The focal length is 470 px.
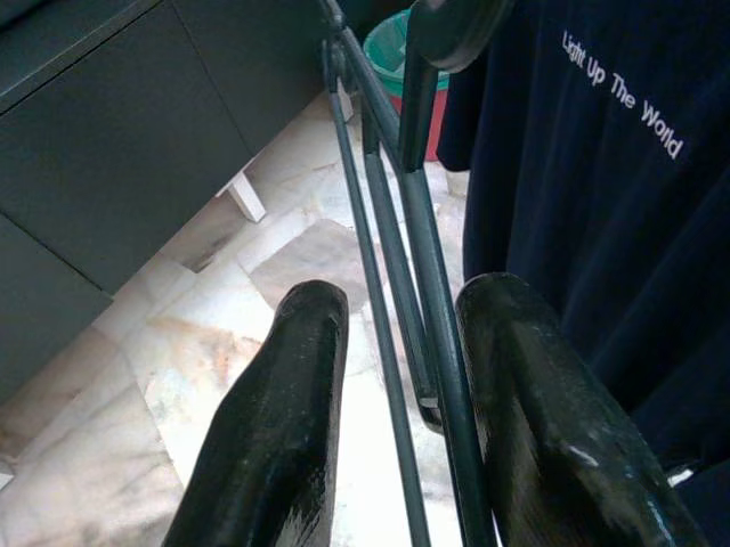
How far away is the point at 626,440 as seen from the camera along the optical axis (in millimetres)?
57

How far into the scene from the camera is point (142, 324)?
100.7 centimetres

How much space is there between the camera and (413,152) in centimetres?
10.5

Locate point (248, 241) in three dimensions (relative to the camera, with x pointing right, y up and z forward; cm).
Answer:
(-28.9, 7.3, 108.9)

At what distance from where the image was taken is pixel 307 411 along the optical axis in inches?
2.39

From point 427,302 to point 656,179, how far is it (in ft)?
0.737

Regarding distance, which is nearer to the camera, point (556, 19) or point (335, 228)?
point (556, 19)

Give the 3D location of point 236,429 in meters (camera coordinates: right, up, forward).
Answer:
(-0.017, -0.020, 0.059)

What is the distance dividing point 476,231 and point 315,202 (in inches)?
26.35

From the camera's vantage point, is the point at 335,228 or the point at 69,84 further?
the point at 335,228

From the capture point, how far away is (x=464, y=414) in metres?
0.086

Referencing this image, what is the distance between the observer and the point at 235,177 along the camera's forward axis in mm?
986

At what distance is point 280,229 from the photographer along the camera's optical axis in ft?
3.583

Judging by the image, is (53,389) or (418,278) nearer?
(418,278)

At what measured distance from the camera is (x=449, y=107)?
1.551ft

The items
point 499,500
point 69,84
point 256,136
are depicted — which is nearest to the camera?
point 499,500

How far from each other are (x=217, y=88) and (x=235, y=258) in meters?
0.403

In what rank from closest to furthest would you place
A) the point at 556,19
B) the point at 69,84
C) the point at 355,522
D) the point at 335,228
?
1. the point at 556,19
2. the point at 69,84
3. the point at 355,522
4. the point at 335,228

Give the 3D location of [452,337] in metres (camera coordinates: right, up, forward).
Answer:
(0.016, -0.013, 0.092)

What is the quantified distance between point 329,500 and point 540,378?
0.116 ft

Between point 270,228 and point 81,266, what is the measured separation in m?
0.446

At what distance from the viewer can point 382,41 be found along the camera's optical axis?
101.0 centimetres

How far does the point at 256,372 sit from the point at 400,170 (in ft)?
0.204
